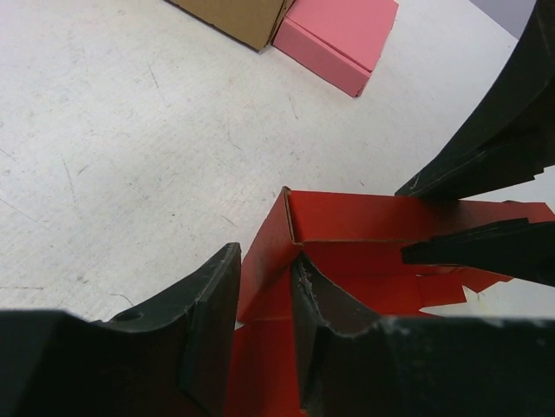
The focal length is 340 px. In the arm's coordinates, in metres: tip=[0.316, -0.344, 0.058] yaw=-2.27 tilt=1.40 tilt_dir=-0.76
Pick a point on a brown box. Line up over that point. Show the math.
Brown box: at (251, 21)
Where the gripper would land: (264, 251)
Offset right in the picture ≈ -0.010 m
Offset up in the picture ≈ 0.185 m
Picture right, in the arm's axes = (cos(yaw), sin(yaw)) = (cos(-2.27), sin(-2.27)) = (-0.644, -0.765)
Picture up, in the arm's axes = (-sin(yaw), cos(yaw)) = (0.765, -0.644)
Move = offset right · picture right + offset up · picture up = -0.010 · (-0.644, -0.765) + 0.185 · (0.765, -0.644) = (0.148, -0.111) m
Target = tip + move = (0.316, -0.344) + (0.148, -0.111) = (0.464, -0.455) m
Distance to move = √(0.148² + (-0.111)²) = 0.185 m
Lined up already (within 0.02 m)? 0.185 ≥ 0.02, so no
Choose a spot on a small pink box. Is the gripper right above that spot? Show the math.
Small pink box: at (336, 36)
Where the gripper would land: (264, 251)
Offset right in the picture ≈ 0.057 m
Offset up in the picture ≈ 0.193 m
Picture right, in the arm's axes = (cos(yaw), sin(yaw)) = (cos(-2.27), sin(-2.27)) = (-0.644, -0.765)
Picture up, in the arm's axes = (-sin(yaw), cos(yaw)) = (0.765, -0.644)
Move = offset right · picture right + offset up · picture up = 0.057 · (-0.644, -0.765) + 0.193 · (0.765, -0.644) = (0.111, -0.168) m
Target = tip + move = (0.316, -0.344) + (0.111, -0.168) = (0.427, -0.512) m
Distance to move = √(0.111² + (-0.168)²) = 0.201 m
Lined up (within 0.02 m)? 0.201 ≥ 0.02, so no
